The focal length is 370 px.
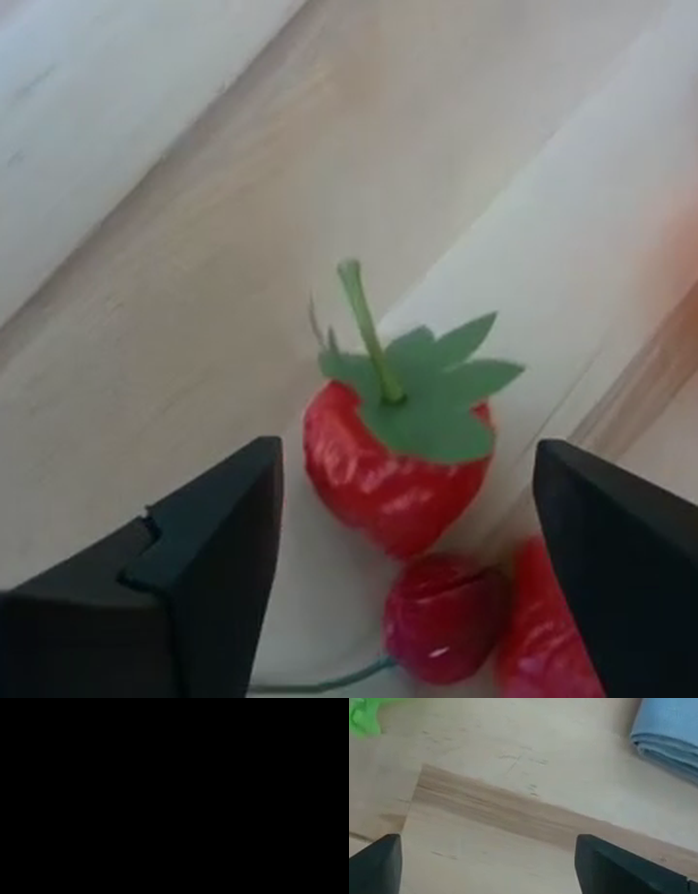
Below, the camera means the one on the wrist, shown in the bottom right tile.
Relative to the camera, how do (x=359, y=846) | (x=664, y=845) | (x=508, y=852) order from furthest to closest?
(x=664, y=845) → (x=508, y=852) → (x=359, y=846)

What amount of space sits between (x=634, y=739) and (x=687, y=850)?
0.229 ft

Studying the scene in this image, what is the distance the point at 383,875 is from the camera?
0.263ft

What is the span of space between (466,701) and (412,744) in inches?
1.27

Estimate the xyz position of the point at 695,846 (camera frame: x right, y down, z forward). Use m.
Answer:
(0.090, 0.027, 0.214)

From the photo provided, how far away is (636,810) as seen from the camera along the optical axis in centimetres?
20.2

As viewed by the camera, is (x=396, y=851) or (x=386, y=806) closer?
(x=396, y=851)

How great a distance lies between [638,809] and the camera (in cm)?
20.3

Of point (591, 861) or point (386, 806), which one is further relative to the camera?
point (386, 806)

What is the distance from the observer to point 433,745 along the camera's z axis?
0.560ft

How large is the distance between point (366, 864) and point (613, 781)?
0.145 meters

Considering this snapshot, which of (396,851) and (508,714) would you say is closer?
(396,851)

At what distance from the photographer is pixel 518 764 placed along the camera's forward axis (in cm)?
18.3

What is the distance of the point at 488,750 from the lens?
178mm

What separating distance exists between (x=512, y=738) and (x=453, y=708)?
0.032 meters

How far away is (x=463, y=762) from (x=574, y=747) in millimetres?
56

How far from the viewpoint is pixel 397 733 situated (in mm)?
166

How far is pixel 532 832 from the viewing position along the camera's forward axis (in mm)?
187

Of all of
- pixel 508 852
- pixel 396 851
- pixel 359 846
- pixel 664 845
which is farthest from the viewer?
pixel 664 845

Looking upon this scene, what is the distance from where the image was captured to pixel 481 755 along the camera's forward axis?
17.8cm

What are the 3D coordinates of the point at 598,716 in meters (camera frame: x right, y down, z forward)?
(0.037, -0.040, 0.193)

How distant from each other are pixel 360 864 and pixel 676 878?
0.068 metres

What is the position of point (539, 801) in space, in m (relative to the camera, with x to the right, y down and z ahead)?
(0.007, 0.003, 0.187)
